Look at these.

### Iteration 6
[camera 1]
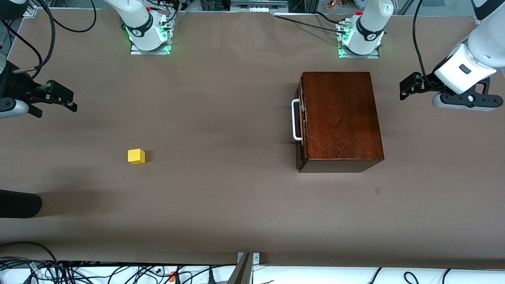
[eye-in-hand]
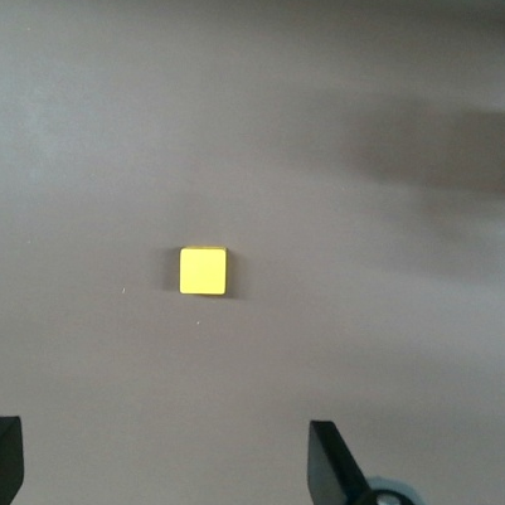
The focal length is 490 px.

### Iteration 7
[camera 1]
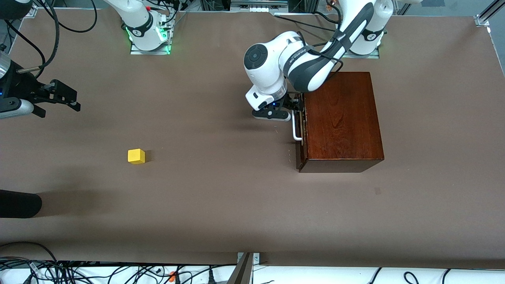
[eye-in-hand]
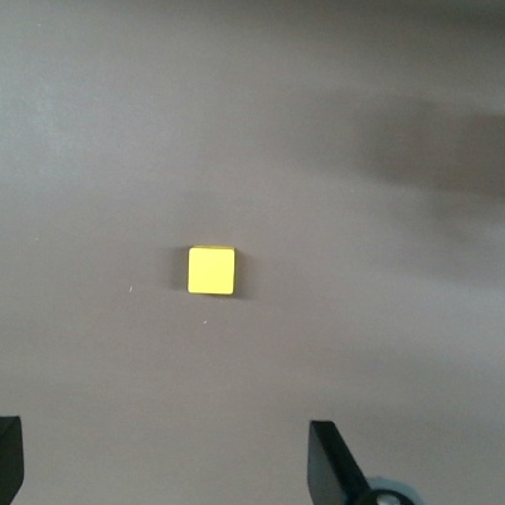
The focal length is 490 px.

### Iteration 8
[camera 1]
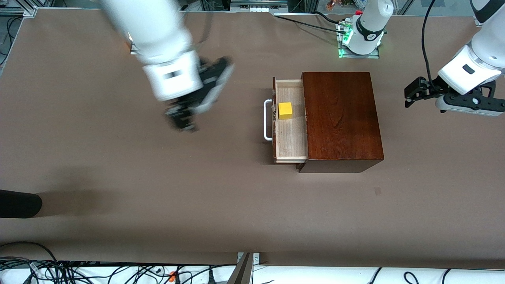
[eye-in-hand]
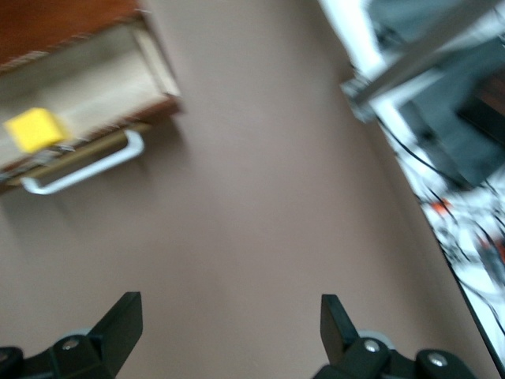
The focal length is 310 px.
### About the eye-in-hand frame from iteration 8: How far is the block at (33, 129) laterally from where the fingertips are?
278 mm left

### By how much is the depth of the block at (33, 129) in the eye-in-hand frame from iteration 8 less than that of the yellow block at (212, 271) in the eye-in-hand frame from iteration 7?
133 mm

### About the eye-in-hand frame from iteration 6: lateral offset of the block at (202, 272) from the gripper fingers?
14 mm right

